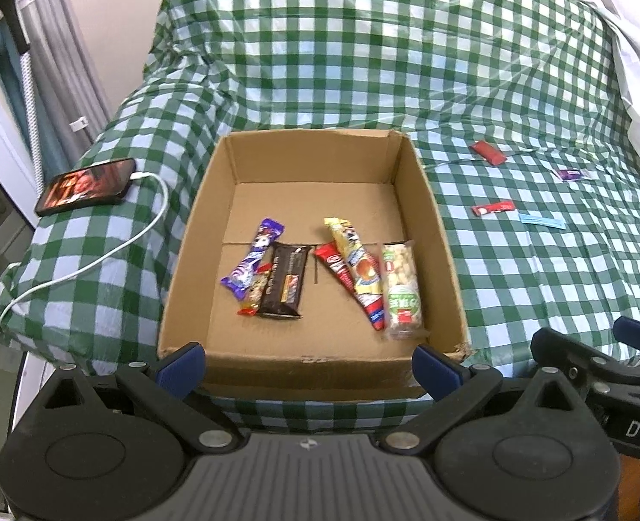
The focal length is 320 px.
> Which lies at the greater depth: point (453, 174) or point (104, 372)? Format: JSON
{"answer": "point (453, 174)"}
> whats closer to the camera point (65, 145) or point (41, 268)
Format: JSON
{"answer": "point (41, 268)"}
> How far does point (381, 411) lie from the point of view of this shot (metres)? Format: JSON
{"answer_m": 0.34}
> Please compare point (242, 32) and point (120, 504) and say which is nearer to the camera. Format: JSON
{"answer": "point (120, 504)"}
